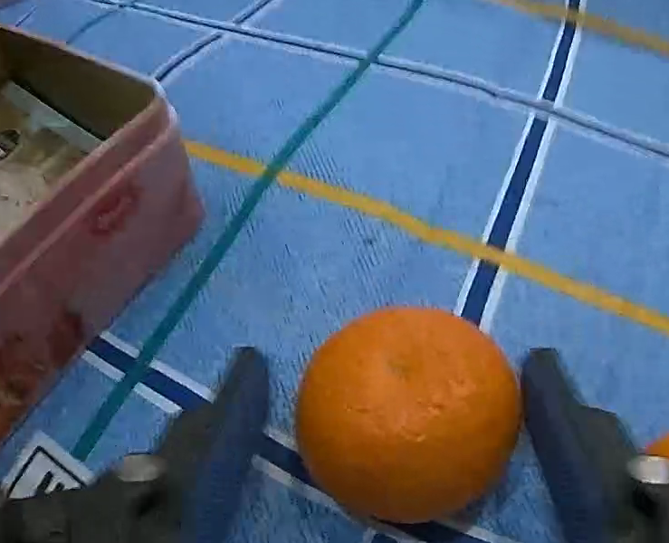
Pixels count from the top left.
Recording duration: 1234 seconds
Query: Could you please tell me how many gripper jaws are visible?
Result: There are two gripper jaws visible.
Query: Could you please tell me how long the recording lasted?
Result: The recording lasted 1234 seconds.
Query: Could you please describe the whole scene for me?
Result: An orange fruit sits between the dark jaws of a gripper on a blue cloth patterned with crossing lines. To the left is a pinkish box, and a sliver of something orange shows at the right edge.
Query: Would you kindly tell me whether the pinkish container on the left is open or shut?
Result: The pinkish container is open at the top.
Query: For the log: distance between pixel 459,362 and the tin located at 23,344?
Result: 10.6 centimeters.
